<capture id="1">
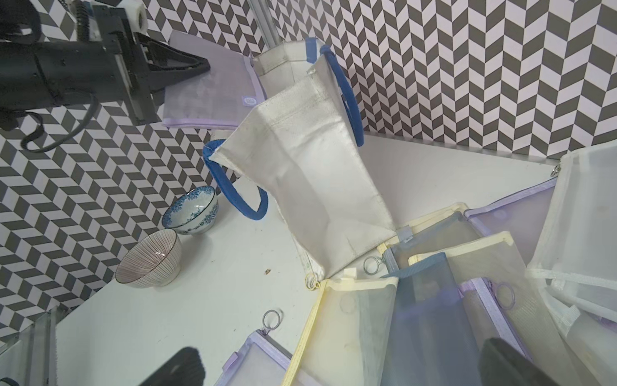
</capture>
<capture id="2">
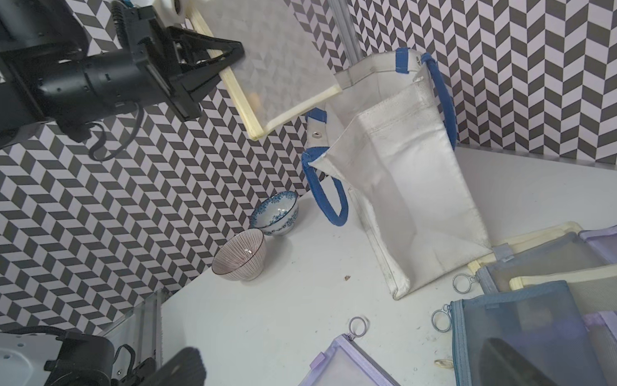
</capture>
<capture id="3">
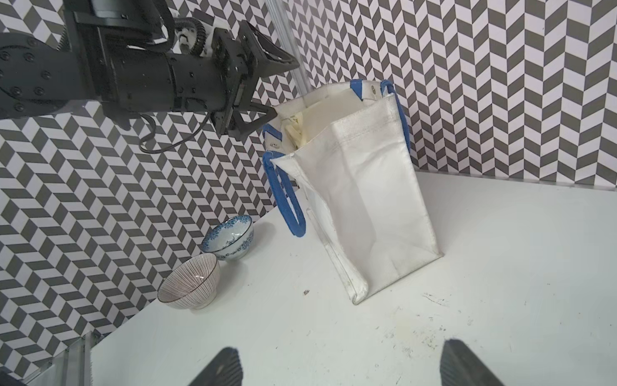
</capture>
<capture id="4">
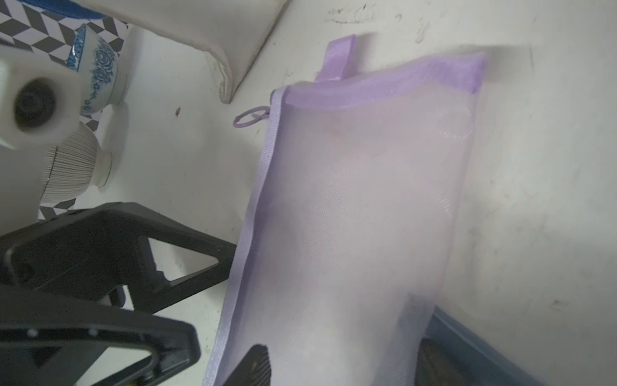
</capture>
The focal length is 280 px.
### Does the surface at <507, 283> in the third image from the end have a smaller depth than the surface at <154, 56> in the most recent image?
yep

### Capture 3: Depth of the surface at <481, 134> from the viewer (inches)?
19.7 in

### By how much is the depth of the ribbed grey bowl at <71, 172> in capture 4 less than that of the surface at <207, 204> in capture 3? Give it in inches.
14.2 in

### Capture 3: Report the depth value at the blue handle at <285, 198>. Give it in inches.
15.2 in

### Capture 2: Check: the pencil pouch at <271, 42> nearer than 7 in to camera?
nope

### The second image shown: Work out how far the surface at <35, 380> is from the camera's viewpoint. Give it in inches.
13.3 in

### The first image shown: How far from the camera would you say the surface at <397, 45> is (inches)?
19.7 in

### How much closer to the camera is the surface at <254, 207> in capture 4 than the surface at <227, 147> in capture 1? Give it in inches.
4.0 in

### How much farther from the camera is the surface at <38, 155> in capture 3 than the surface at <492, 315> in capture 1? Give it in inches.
10.6 in

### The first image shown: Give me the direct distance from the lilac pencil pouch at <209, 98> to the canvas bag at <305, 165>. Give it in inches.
5.6 in

